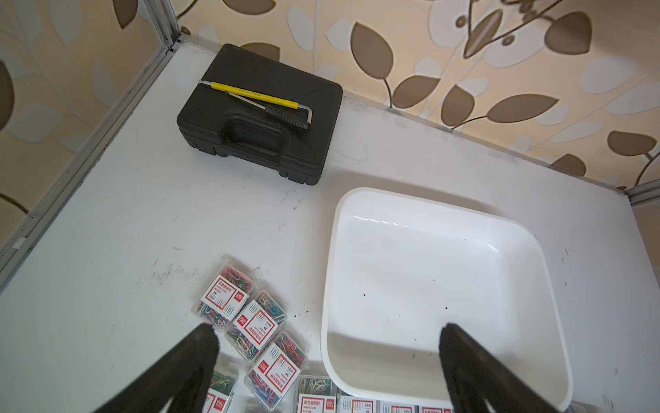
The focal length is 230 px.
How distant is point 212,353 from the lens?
9.3 cm

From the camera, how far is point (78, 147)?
401mm

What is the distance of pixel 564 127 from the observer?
1.614 feet

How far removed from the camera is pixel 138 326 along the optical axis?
0.972 feet

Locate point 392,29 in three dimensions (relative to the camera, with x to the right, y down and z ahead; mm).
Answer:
(113, -298, 415)

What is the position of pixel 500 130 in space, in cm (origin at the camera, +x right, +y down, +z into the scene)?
(40.1, -16.4, 53.7)

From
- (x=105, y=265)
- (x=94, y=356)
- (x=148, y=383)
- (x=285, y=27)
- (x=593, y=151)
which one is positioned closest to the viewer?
(x=148, y=383)

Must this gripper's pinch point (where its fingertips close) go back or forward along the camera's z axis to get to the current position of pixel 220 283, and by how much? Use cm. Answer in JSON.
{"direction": "forward", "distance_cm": 21.4}

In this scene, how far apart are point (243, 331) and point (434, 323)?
0.940 feet

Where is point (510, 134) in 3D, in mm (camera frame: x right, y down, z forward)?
(426, -156, 537)

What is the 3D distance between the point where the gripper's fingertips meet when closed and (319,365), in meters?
0.27

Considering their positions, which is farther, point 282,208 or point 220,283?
point 282,208

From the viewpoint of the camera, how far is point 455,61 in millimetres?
435

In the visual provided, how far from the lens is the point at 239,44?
1.680 feet

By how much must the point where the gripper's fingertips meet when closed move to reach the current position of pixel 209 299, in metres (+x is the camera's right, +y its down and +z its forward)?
(-0.157, 0.063, 0.205)

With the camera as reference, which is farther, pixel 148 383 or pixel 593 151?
pixel 593 151

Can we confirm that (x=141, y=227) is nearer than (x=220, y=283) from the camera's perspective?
No

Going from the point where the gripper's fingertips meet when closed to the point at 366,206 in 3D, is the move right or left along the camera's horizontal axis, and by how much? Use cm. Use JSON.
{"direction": "right", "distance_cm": 6.3}

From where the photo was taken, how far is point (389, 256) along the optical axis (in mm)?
390

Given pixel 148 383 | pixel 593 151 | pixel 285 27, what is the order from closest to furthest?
pixel 148 383
pixel 285 27
pixel 593 151

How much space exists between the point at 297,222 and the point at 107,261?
266mm

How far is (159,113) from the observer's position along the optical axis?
1.346ft

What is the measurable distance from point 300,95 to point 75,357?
0.45 meters

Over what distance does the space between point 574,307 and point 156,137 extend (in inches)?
31.74

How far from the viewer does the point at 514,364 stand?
365 mm

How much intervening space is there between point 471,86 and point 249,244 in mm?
515

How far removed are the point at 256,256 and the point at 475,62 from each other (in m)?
0.51
